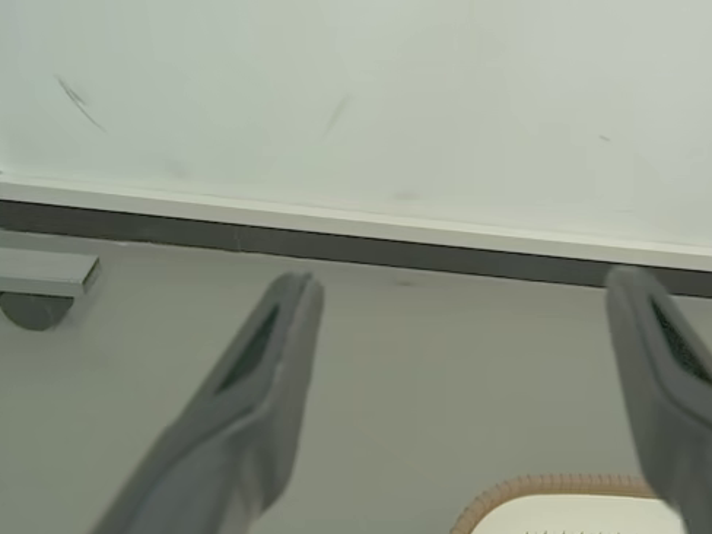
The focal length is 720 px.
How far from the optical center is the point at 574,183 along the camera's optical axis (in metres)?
0.744

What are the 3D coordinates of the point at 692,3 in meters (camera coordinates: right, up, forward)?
(0.308, 0.242, 0.609)

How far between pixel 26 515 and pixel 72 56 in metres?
0.427

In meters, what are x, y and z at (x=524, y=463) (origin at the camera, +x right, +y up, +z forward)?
(0.155, -0.180, 0.643)

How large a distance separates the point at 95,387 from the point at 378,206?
1.101 feet

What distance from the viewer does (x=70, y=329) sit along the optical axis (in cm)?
76.0

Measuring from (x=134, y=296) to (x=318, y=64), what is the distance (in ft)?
1.047

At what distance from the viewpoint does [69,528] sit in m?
0.596

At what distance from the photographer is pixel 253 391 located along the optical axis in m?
0.088

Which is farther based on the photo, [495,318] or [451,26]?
[495,318]

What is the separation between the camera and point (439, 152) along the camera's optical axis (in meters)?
0.743

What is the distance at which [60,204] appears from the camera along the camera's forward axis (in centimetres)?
82.8

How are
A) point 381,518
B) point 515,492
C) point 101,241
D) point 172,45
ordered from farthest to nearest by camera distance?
point 101,241, point 172,45, point 381,518, point 515,492

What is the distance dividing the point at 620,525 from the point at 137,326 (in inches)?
20.11

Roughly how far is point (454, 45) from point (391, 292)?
28.6cm

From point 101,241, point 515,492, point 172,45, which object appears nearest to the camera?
point 515,492

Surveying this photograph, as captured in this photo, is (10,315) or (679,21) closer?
(679,21)

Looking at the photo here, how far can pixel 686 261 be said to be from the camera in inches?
30.54

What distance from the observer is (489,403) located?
0.695 metres

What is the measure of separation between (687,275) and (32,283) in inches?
27.28

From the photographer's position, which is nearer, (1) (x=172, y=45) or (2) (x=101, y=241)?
(1) (x=172, y=45)

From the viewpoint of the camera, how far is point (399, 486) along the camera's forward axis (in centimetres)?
62.5

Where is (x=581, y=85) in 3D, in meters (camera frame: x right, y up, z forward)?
(0.223, 0.179, 0.675)
